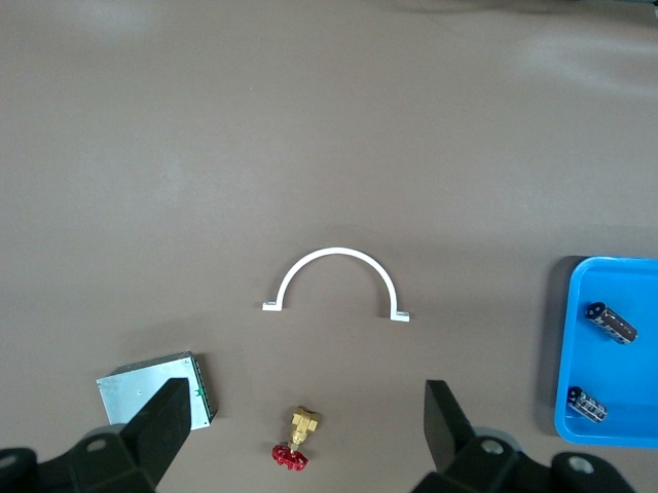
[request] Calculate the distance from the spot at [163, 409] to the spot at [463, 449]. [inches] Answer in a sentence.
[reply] I'd say 3.6 inches.
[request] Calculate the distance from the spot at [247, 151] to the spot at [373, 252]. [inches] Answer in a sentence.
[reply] I'd say 8.7 inches.
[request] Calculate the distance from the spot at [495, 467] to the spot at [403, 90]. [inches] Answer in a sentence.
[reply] I'd say 20.4 inches.
